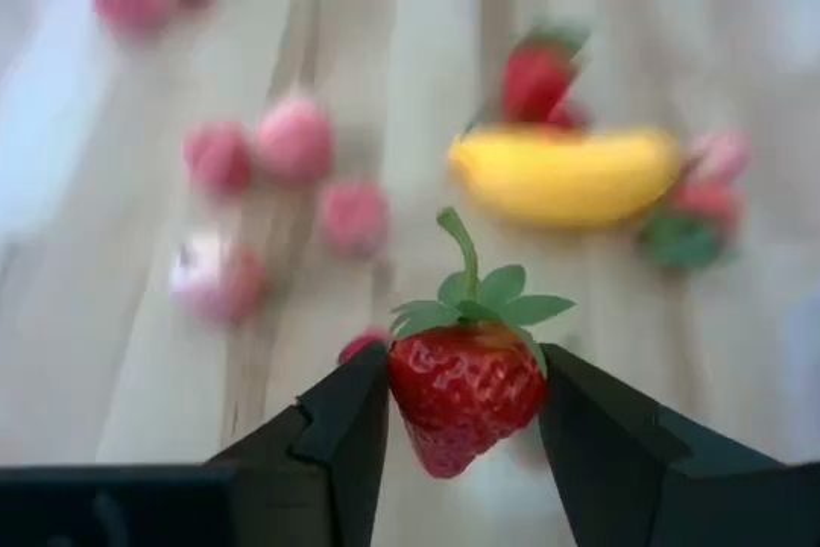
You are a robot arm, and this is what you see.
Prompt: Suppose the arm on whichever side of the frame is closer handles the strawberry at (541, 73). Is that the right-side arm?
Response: Yes.

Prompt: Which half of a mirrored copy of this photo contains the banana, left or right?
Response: Left.

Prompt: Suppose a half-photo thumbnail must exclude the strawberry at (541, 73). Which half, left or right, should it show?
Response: Left.

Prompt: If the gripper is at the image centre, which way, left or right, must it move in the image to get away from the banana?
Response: Left.

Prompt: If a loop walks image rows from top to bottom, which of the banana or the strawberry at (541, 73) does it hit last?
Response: The banana.

